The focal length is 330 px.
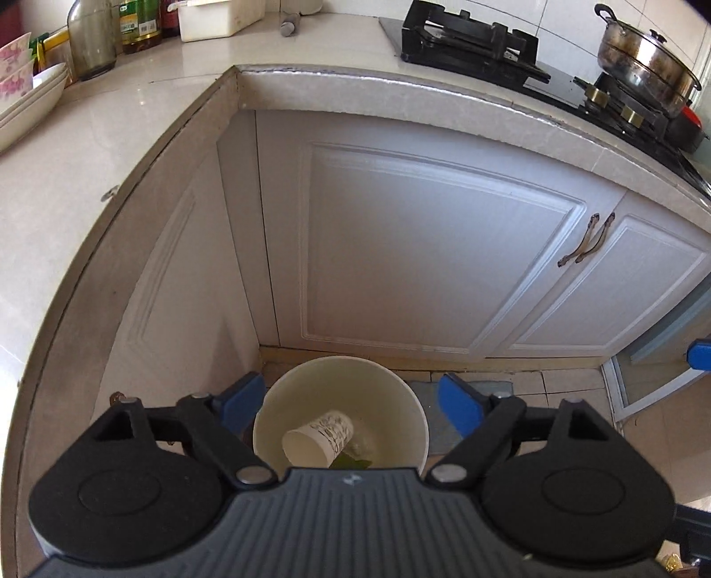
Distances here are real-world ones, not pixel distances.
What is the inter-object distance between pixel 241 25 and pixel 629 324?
4.063 feet

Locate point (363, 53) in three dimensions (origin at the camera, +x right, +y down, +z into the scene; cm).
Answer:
(1.3, -29.2, 31.3)

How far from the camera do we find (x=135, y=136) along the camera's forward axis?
0.17 meters

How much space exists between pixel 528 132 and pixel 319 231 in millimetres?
351

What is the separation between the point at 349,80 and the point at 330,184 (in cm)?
18.4

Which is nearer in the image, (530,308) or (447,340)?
(530,308)

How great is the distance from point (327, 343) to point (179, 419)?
783mm

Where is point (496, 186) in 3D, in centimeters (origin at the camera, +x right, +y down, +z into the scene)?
(20.7, -16.3, 42.7)

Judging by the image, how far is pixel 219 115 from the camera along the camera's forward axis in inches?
9.86

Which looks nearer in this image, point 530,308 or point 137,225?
point 137,225

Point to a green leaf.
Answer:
(351,463)

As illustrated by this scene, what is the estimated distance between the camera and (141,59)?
0.971 ft

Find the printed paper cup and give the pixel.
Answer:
[319, 440]

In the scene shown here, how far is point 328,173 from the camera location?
17.10 inches

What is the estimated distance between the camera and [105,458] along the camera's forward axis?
53 millimetres

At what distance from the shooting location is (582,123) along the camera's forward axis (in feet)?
1.03

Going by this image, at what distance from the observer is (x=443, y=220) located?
19.43 inches

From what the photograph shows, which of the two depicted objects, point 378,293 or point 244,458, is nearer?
point 244,458

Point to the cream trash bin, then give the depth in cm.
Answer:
(416, 403), 45.5 cm

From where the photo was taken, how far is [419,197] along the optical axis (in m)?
0.46

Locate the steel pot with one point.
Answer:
(645,58)
